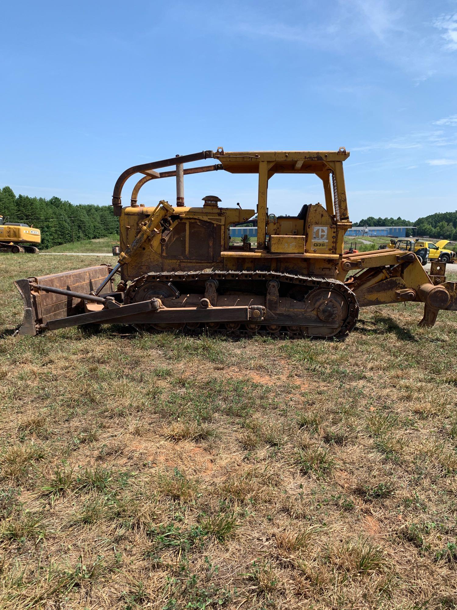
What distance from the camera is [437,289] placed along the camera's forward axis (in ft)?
22.7

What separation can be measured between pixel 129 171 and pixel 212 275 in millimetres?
2700

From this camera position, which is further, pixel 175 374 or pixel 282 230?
pixel 282 230

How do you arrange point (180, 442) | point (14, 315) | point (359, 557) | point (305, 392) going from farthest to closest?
point (14, 315) > point (305, 392) > point (180, 442) > point (359, 557)

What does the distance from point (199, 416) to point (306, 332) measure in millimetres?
3397

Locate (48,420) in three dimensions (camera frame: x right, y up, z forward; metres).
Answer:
(-1.90, -1.22, 3.95)

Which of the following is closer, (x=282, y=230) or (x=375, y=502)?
(x=375, y=502)

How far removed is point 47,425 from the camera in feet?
12.6

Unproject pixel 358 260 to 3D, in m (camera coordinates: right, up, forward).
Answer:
(2.53, 0.87, 7.27)

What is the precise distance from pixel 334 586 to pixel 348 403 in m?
2.43

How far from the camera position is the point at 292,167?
7.18m

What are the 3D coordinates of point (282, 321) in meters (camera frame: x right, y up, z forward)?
(0.98, -0.30, 6.80)

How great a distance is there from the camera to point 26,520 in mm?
2623

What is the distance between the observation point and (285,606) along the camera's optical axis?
212 cm

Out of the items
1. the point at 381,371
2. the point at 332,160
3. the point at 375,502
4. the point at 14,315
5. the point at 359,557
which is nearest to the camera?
the point at 359,557

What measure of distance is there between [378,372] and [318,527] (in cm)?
330

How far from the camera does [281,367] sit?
556 cm

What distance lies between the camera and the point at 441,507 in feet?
9.46

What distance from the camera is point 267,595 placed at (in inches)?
85.1

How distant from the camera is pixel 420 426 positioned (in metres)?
4.04

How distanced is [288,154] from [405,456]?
5.16 metres

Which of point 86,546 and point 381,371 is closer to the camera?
point 86,546

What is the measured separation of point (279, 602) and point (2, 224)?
33.6 m
